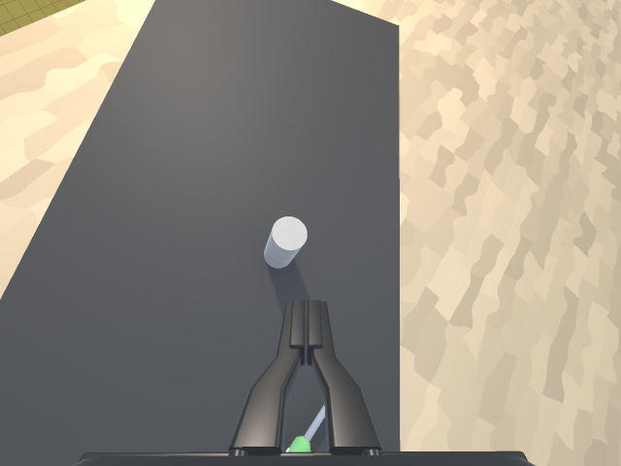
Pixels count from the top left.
I want to know how far the cylinder at <284, 242> is from the camera. In cm, please. Tell me briefly.
Answer:
The cylinder at <284, 242> is at a depth of 16.9 centimeters.
The point at <303, 264> is less than 16 centimeters from camera, true? Write 1 for yes and 0 for no.
Answer:
0
Give me the direct distance from the point at <506, 147> to the cylinder at <284, 242>. In cm, please. Use a full sentence.
Answer:
In the real scene, the point at <506, 147> and the cylinder at <284, 242> are separated by 31.9 centimeters, point to point.
Estimate the true distance between the point at <303, 264> and the point at <23, 308>. In cm, please. Use a full sentence.
Answer:
The distance of the point at <303, 264> from the point at <23, 308> is about 17.6 centimeters.
